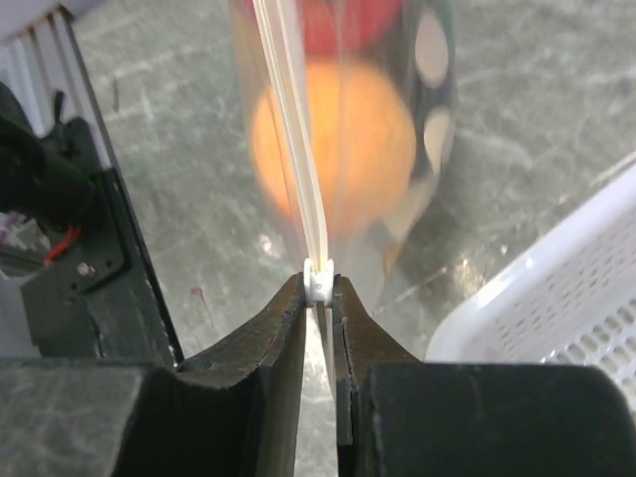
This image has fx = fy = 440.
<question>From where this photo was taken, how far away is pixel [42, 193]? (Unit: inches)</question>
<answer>15 in or so.</answer>
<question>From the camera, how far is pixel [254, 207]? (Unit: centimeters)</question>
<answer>Maybe 38 cm.</answer>
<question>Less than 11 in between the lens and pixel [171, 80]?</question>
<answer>No.</answer>
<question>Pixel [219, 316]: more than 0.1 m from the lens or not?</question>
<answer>Yes.</answer>
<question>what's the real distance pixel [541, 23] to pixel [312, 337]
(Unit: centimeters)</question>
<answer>It's about 32 cm.</answer>
